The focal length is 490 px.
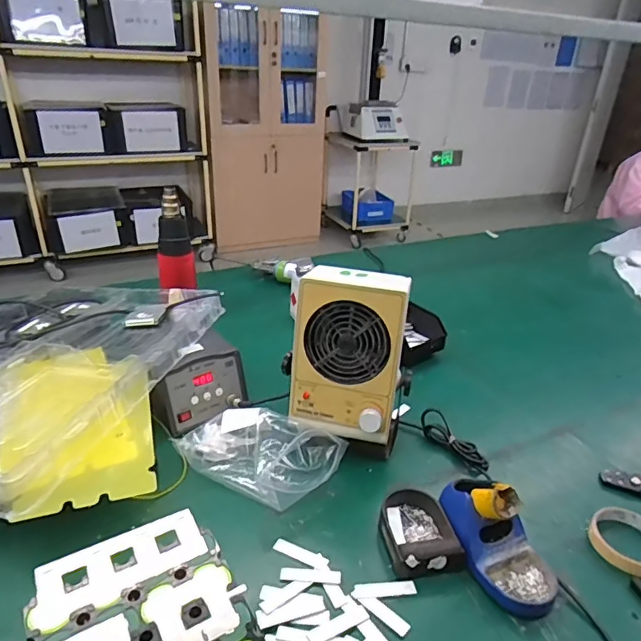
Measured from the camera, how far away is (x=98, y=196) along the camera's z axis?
266.3 cm

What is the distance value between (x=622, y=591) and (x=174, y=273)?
839 millimetres

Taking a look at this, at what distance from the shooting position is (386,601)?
0.51 metres

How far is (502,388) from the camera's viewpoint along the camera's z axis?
84.5 cm

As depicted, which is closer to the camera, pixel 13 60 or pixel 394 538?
pixel 394 538

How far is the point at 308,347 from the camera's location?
0.65 m

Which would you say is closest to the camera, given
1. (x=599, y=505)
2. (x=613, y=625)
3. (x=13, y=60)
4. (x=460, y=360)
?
(x=613, y=625)

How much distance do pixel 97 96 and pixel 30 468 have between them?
2.55 meters

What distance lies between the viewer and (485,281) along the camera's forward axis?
1.18 m

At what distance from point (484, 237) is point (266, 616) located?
1301mm

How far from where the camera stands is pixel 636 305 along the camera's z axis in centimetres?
112.9

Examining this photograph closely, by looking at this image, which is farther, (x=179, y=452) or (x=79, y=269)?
(x=79, y=269)

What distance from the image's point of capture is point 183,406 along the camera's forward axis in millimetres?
717

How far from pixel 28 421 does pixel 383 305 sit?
17.83 inches

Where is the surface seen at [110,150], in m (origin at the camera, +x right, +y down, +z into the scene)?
(-1.051, -0.852, 2.468)

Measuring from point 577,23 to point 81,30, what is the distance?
90.80 inches

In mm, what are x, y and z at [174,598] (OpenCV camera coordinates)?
(-107, 204, 361)

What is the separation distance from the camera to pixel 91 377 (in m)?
0.66

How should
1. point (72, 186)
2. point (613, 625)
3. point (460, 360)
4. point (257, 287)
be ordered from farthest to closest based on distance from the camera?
point (72, 186) > point (257, 287) > point (460, 360) > point (613, 625)

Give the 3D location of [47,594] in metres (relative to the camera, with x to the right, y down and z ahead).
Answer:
(-0.199, 0.200, 0.360)

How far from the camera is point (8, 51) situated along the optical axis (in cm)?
214.8

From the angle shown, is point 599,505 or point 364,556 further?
point 599,505

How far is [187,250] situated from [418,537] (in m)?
0.65
